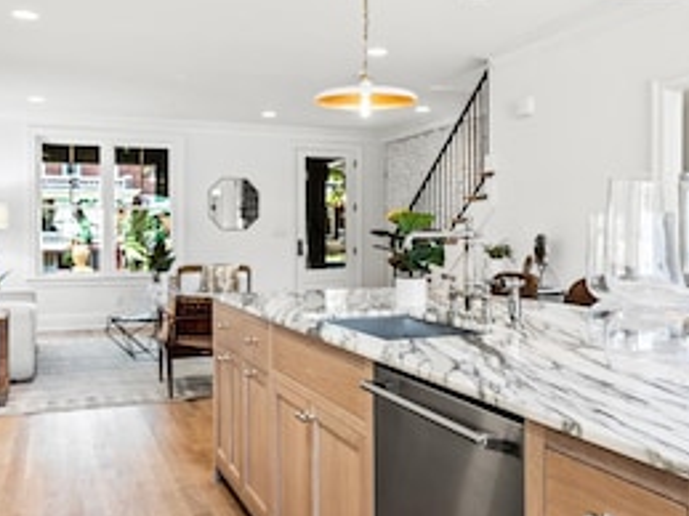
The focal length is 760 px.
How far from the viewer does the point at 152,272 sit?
876 centimetres

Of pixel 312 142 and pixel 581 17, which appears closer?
pixel 581 17

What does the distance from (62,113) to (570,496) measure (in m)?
8.80

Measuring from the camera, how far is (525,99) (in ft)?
19.2

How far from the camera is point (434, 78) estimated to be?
7.22m

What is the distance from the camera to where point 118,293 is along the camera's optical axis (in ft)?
31.3

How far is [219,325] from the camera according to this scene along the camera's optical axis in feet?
11.5

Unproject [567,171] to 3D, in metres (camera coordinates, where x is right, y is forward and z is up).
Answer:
(1.63, 5.46, 0.63)

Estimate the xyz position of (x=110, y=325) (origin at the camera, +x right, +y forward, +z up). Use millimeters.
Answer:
(-2647, 8734, -770)

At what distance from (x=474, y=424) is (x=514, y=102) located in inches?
201

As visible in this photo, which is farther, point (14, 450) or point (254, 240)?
point (254, 240)

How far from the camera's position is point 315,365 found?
2.13 meters

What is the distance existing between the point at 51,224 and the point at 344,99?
667 centimetres

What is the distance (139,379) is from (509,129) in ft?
11.7

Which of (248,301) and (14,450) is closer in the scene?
(248,301)

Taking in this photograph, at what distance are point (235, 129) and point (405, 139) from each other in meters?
2.28

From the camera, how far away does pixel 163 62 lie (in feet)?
21.4

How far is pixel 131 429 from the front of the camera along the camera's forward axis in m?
4.49

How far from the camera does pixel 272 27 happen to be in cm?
549

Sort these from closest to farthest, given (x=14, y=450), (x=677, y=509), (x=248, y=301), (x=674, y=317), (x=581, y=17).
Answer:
(x=677, y=509)
(x=674, y=317)
(x=248, y=301)
(x=14, y=450)
(x=581, y=17)

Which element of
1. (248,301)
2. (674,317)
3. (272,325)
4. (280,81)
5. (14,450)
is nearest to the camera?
(674,317)

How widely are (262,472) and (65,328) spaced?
7.15 meters

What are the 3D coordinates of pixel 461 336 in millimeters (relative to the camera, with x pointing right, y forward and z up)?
(312, 1999, -207)
